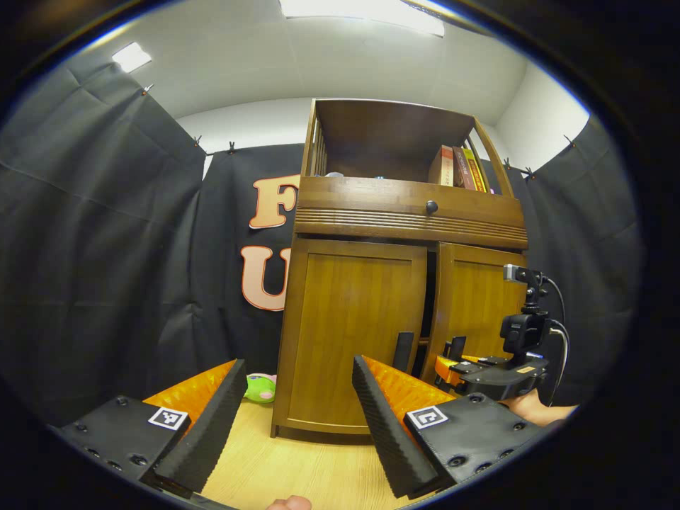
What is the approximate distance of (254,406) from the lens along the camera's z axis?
2.097 ft

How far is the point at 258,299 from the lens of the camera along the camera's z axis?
0.961m

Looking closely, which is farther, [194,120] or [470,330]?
[194,120]

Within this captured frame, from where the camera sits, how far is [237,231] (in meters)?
1.039

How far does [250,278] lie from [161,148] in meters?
0.836

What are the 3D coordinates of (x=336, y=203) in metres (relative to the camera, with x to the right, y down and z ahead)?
(-0.006, -0.127, 0.485)

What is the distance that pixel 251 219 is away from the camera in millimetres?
1036

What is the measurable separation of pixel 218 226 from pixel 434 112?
117.1 cm

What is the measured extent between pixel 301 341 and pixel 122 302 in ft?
2.166

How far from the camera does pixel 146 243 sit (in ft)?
2.112

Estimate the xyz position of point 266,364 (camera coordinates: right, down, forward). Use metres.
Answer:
(-0.338, 0.618, 0.955)

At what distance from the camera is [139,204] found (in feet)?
1.938

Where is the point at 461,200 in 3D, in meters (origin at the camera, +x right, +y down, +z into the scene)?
(0.299, -0.147, 0.478)

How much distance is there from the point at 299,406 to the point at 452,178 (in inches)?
33.30

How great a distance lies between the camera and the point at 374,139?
0.848 metres

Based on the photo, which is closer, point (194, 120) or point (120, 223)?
point (120, 223)

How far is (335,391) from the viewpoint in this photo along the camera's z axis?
0.407m

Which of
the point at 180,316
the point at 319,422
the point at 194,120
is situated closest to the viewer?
the point at 319,422

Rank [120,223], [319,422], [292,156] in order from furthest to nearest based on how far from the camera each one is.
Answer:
[292,156] > [120,223] > [319,422]

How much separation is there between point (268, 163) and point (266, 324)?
3.200 feet

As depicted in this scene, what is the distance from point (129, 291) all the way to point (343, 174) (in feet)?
3.446

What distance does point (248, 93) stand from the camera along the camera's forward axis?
1683 mm
